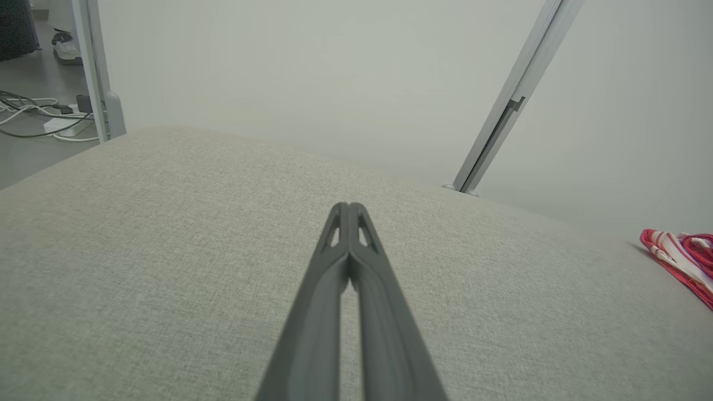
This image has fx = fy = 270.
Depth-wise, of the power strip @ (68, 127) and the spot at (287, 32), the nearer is the spot at (287, 32).
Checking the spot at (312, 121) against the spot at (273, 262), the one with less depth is the spot at (273, 262).
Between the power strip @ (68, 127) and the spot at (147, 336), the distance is 128 centimeters.
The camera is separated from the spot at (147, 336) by 17 centimeters.
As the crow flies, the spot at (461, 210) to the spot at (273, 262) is 27 centimeters.
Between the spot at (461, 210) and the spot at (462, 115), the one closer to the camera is the spot at (461, 210).
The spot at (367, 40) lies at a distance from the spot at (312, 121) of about 24 centimeters.
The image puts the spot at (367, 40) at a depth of 60 centimeters.
